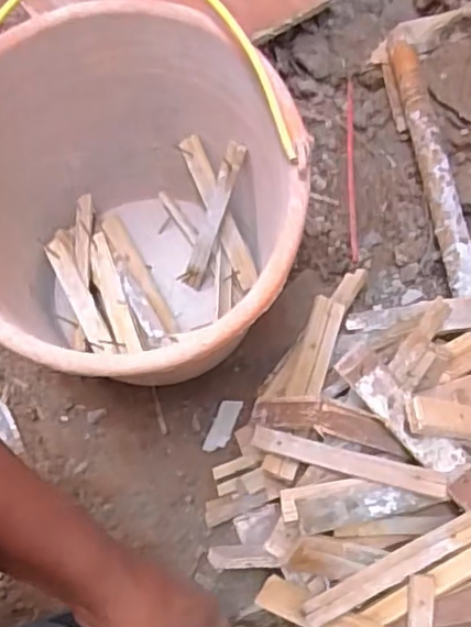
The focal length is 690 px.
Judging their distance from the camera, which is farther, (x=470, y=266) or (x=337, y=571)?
(x=470, y=266)

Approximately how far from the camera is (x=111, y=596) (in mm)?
396

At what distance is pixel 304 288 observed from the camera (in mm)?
755

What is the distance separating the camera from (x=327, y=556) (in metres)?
0.52

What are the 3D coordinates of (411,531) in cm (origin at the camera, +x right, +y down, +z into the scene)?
(14.9, 18.6, 56.3)

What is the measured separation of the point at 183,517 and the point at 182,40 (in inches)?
16.50

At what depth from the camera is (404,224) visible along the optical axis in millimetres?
793

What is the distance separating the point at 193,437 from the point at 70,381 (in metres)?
0.14

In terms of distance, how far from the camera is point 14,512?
374 mm

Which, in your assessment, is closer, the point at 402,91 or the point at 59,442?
the point at 59,442

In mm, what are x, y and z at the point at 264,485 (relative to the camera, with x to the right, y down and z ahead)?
(27, 158, 617)

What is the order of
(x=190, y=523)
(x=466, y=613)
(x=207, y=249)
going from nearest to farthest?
(x=466, y=613) → (x=190, y=523) → (x=207, y=249)

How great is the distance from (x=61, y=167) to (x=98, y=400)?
0.23 meters

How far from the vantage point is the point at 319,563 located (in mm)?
520

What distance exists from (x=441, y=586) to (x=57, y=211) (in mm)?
511

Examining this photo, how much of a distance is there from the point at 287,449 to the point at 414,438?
108 mm

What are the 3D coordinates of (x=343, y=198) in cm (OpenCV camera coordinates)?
(12.8, -13.1, 82.0)

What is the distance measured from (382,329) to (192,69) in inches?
11.57

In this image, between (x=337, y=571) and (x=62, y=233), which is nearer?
(x=337, y=571)

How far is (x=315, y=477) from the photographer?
21.90 inches

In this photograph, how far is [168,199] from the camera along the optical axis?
0.77 m

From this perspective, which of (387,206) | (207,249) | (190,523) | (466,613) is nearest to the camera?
(466,613)

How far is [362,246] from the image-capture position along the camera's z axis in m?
0.79
